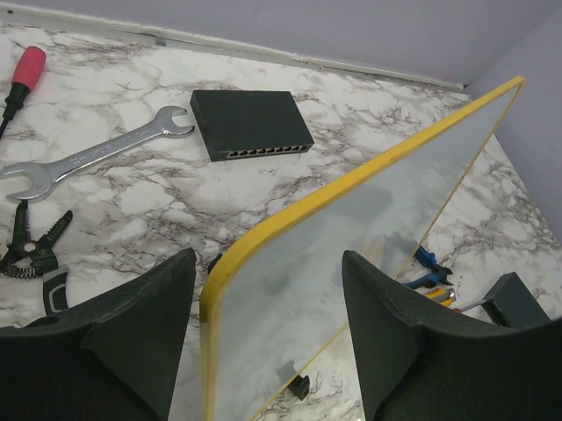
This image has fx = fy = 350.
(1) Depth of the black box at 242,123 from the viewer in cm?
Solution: about 47.1 centimeters
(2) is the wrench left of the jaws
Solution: yes
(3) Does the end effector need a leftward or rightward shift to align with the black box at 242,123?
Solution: left
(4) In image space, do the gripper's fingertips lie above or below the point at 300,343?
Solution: above
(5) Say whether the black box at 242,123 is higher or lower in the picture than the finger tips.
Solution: higher
